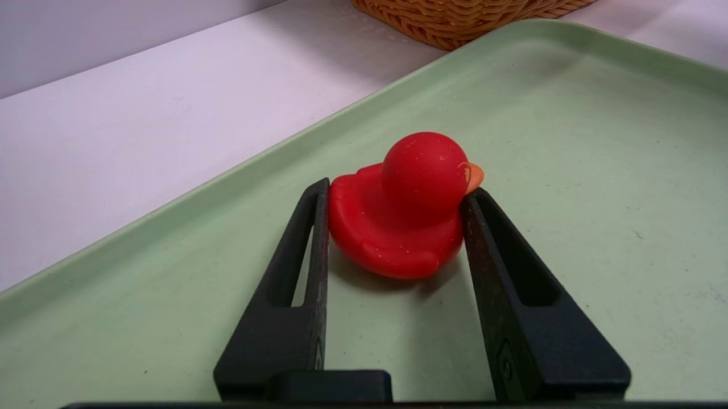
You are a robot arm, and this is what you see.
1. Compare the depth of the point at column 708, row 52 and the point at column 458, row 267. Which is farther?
Between the point at column 458, row 267 and the point at column 708, row 52, the one that lies farther from the camera is the point at column 708, row 52.
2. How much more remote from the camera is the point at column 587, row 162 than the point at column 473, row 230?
The depth of the point at column 587, row 162 minus the depth of the point at column 473, row 230 comes out to 5.5 cm.
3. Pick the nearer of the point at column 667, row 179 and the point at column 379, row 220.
Between the point at column 667, row 179 and the point at column 379, row 220, the one more in the foreground is the point at column 379, row 220.
